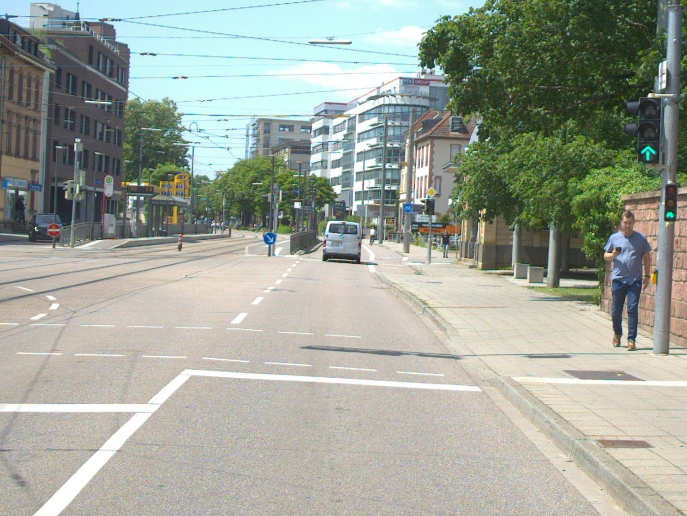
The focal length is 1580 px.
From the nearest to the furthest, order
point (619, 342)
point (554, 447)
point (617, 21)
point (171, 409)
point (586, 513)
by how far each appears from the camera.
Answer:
1. point (586, 513)
2. point (554, 447)
3. point (171, 409)
4. point (619, 342)
5. point (617, 21)

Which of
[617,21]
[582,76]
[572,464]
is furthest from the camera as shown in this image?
[582,76]

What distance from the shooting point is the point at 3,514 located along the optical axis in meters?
7.95

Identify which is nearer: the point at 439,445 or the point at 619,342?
the point at 439,445

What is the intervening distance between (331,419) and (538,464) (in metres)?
2.27

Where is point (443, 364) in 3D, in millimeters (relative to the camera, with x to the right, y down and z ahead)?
(1112, 1181, 17621)

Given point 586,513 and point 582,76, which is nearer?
point 586,513

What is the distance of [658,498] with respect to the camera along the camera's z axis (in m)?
8.34

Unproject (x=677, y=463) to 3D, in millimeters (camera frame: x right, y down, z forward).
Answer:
(2000, 1223, 9452)

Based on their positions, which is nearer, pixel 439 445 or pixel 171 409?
pixel 439 445

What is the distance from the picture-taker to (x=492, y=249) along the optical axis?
2590 inches

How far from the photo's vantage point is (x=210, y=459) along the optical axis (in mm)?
9845

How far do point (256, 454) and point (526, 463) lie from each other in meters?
1.74

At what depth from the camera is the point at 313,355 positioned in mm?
17574

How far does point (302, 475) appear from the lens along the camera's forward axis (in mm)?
9379

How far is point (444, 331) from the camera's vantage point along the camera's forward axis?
23.2 meters

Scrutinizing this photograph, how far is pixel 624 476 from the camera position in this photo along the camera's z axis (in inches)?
359

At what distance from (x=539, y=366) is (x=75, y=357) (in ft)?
16.6

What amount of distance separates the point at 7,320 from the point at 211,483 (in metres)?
13.0

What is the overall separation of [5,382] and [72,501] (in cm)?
579

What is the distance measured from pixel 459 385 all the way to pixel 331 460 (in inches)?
213

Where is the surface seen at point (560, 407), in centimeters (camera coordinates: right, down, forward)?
(173, 118, 1258)

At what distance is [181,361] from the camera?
16041 millimetres
